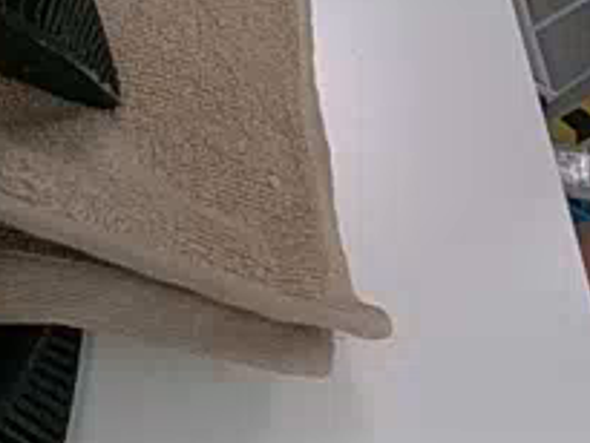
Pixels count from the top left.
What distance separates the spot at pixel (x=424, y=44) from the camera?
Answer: 34.0 centimeters
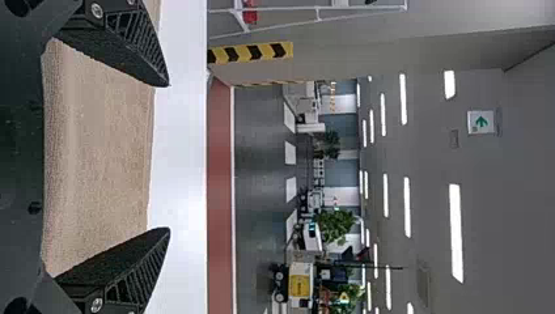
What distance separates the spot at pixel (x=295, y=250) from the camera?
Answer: 680.0 centimeters
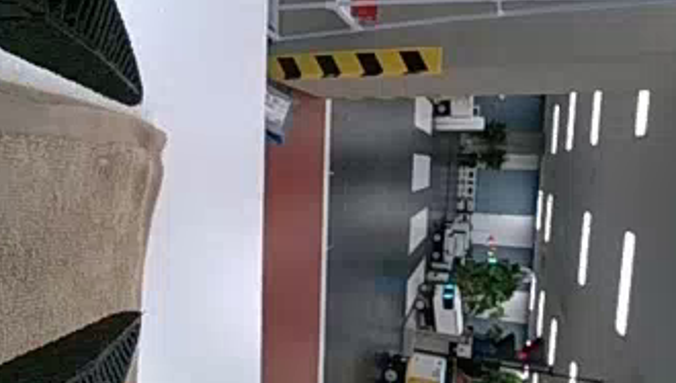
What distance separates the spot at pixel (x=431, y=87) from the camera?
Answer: 227.2 centimeters
